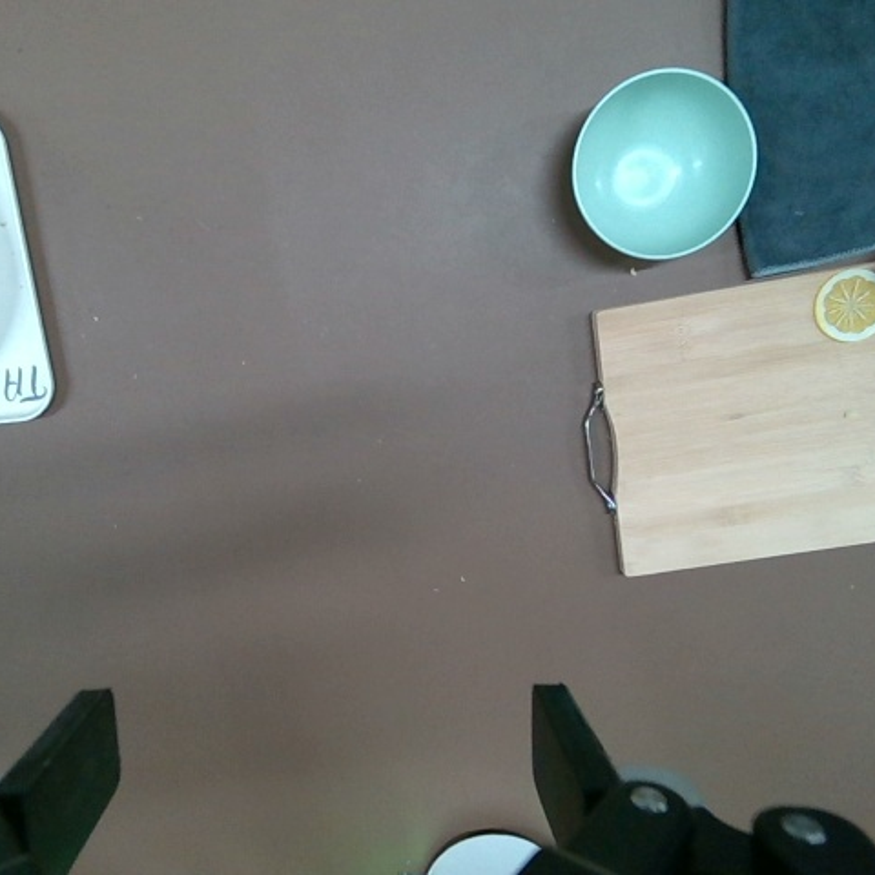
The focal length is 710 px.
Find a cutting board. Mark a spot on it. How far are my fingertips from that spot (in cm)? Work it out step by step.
Where the fingertips would meet: pixel (327, 697), depth ≈ 16.4 cm
Cutting board: pixel (757, 427), depth ≈ 58.8 cm
Forward = object depth − fingertip depth = 58.8 − 16.4 = 42.4 cm
Right of the fingertips ≈ 33.2 cm
Down from the fingertips ≈ -7.1 cm
Distance = √(forward² + right² + down²) = √(42.4² + 33.2² + (-7.1)²) = 54.3 cm
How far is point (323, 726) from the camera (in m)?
0.677
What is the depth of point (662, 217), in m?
0.556
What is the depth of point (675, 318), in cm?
57.4
